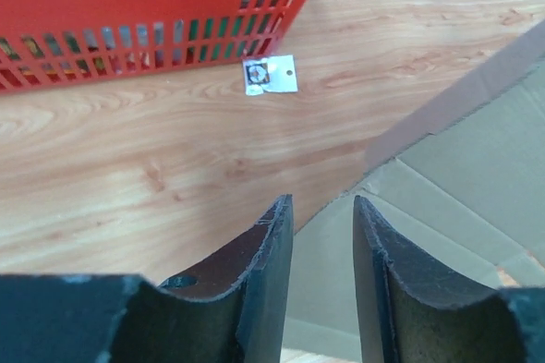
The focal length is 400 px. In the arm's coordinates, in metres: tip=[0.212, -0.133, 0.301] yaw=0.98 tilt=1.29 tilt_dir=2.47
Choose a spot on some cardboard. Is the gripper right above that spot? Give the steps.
Cardboard: pixel (538, 176)
Where the gripper would land: (240, 276)
Error right in the picture ≈ 0.163 m
Error up in the picture ≈ 0.046 m
Picture right, in the arm's axes = (cos(yaw), sin(yaw)) = (cos(0.98), sin(0.98)) = (0.557, 0.830)
Picture up, in the arm's axes = (-sin(yaw), cos(yaw)) = (-0.830, 0.557)
Move = error right × picture right + error up × picture up = 0.163 × (0.557, 0.830) + 0.046 × (-0.830, 0.557) = (0.053, 0.161) m
Target = tip + move = (0.212, -0.133) + (0.053, 0.161) = (0.265, 0.028) m
Length of the move = √(0.053² + 0.161²) = 0.169 m
Lined up (within 0.02 m)? 0.169 ≥ 0.02, so no
